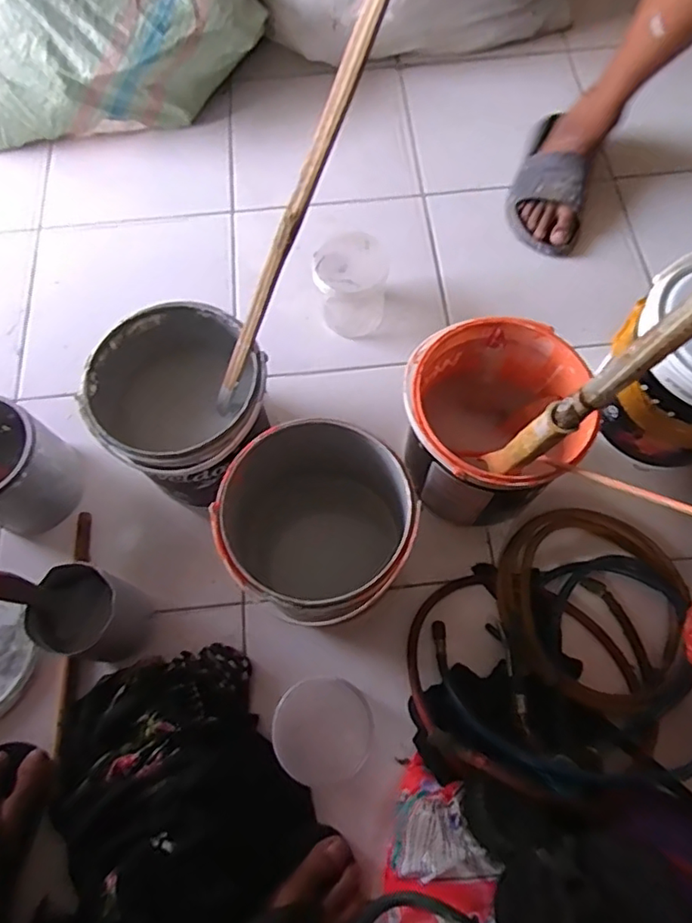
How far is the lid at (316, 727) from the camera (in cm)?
50.0
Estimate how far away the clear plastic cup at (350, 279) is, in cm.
76.0
